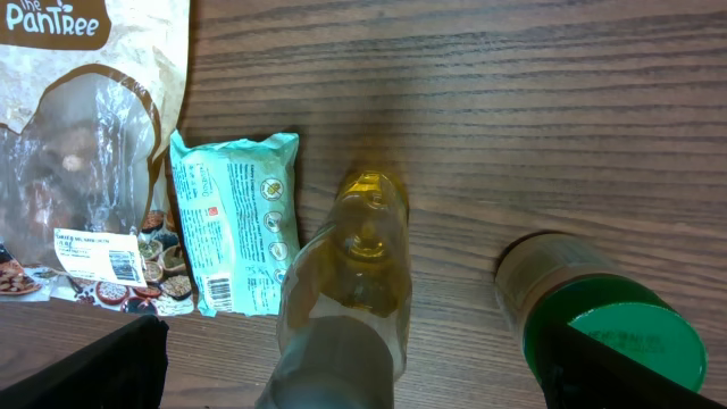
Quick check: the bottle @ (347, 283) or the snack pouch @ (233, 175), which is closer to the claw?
The answer is the bottle.

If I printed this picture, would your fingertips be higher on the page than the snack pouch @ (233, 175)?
No.

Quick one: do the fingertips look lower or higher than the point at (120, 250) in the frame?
In the frame, the fingertips appear lower than the point at (120, 250).

